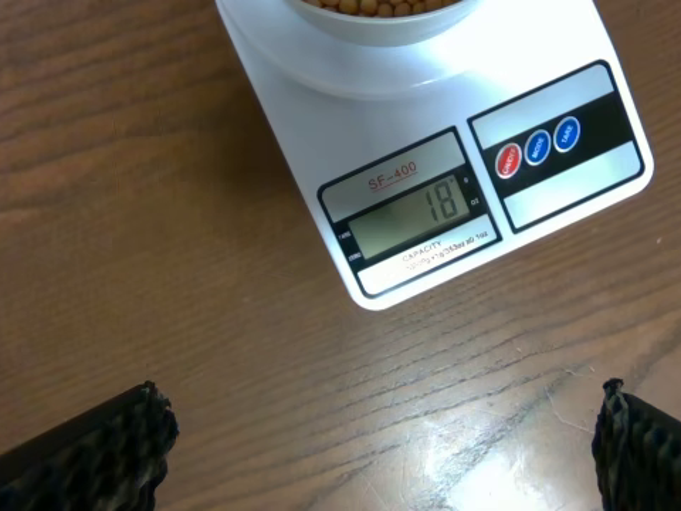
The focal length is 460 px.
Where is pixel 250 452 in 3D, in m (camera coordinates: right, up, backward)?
(-0.043, -0.096, -0.230)

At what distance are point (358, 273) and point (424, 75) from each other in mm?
88

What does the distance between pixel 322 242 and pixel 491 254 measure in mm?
80

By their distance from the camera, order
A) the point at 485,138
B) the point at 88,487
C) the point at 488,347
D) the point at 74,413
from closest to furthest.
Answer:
the point at 88,487 → the point at 485,138 → the point at 488,347 → the point at 74,413

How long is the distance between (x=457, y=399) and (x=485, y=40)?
0.164 m

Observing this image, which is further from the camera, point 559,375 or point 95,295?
point 95,295

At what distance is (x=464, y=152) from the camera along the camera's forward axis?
199 mm

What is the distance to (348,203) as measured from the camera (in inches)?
8.04

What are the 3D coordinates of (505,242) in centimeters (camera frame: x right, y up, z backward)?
(7.5, 0.6, -20.3)

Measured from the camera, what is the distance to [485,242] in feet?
0.668

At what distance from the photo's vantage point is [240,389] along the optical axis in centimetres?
23.0

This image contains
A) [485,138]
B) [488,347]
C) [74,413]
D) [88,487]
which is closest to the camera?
[88,487]

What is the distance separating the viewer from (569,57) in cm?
19.2

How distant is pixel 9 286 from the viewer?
0.241 m

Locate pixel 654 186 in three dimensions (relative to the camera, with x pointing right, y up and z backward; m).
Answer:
(0.153, 0.034, -0.209)

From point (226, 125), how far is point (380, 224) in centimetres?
9.2

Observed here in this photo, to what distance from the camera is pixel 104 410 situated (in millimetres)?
85

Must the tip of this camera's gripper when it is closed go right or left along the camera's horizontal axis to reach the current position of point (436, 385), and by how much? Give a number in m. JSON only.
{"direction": "right", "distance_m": 0.038}

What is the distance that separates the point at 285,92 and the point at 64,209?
125 mm

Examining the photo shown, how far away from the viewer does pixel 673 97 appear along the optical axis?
0.683ft

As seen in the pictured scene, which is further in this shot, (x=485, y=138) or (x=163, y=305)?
(x=163, y=305)

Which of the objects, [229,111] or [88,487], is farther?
[229,111]

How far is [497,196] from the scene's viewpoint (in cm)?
20.1

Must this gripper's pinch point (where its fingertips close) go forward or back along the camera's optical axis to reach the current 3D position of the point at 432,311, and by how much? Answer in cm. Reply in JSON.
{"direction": "forward", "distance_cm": 12.6}

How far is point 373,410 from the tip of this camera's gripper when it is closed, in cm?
13.6

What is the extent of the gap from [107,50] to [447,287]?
20.2cm

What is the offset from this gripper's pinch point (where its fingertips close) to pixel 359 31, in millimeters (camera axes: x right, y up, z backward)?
(-2, 109, -59)
